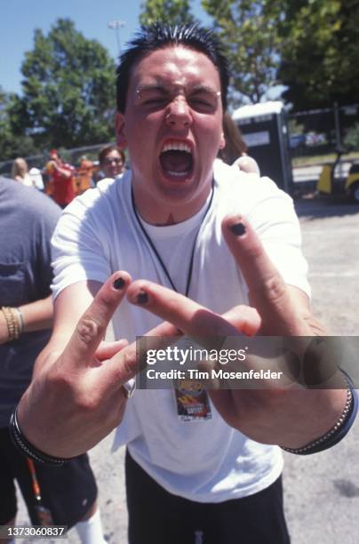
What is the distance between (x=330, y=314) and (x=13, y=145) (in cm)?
4402

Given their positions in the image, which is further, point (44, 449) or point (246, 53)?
point (246, 53)

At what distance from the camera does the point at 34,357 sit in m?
1.94

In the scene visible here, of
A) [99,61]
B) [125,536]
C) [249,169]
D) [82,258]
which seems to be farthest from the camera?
[99,61]

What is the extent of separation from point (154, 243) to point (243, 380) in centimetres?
60

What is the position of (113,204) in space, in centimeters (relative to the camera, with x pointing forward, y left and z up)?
(145, 21, 22)

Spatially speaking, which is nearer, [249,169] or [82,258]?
[82,258]

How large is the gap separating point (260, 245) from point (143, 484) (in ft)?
3.94

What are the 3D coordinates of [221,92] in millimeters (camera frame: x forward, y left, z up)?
(1481, -138, 587)

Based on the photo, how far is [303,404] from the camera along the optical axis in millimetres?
897

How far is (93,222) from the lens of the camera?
1.38 m

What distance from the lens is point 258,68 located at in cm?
2011

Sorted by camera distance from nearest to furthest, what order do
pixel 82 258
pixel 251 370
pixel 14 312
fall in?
1. pixel 251 370
2. pixel 82 258
3. pixel 14 312

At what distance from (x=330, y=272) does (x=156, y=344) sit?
18.9 ft

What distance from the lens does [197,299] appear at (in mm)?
1336

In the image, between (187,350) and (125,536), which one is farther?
(125,536)

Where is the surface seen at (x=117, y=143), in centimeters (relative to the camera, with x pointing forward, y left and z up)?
(160, 22, 45)

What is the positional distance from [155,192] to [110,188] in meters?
0.27

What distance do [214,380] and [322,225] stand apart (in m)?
8.98

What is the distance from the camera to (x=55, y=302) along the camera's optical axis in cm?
120

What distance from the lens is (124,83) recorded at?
1.48 m

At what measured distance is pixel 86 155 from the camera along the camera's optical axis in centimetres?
1762

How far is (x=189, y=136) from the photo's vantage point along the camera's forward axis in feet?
4.24
